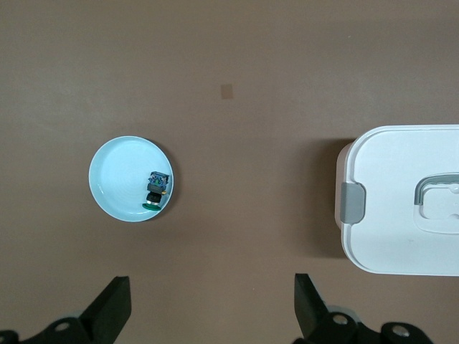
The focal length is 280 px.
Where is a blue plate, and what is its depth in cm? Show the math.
Pixel: (133, 179)
Edge pixels: (88, 179), (173, 179)
Size in pixels = 173 − 88 = 85 px
Real size ≈ 18.5 cm
Distance from the camera = focal length × real size ÷ size in pixels = 280 × 18.5 ÷ 85 = 60.9 cm
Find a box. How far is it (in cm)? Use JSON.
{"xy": [401, 201], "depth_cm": 42.5}
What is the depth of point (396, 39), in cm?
53.8
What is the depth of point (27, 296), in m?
0.663
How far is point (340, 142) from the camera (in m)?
0.570
